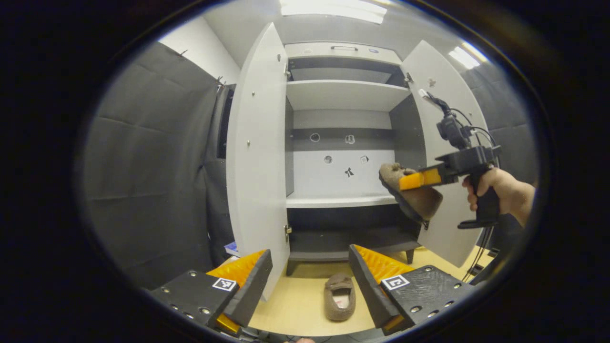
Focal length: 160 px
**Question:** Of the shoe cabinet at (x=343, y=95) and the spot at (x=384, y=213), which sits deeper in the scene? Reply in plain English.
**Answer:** Of the two, the shoe cabinet at (x=343, y=95) and the spot at (x=384, y=213), the farther is the spot at (x=384, y=213).

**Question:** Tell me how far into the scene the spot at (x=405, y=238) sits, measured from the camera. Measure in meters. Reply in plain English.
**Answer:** The estimated depth of the spot at (x=405, y=238) from the camera is 0.443 meters.

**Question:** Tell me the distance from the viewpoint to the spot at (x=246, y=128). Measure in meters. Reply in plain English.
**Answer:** The camera is separated from the spot at (x=246, y=128) by 0.218 meters.

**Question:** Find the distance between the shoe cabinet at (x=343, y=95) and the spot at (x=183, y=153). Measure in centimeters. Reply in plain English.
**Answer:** The straight-line distance between the shoe cabinet at (x=343, y=95) and the spot at (x=183, y=153) is 102.4 centimeters.

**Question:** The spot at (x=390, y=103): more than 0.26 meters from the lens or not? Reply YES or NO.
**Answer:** YES

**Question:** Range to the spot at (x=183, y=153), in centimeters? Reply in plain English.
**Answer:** The spot at (x=183, y=153) is at a depth of 77.6 centimeters.

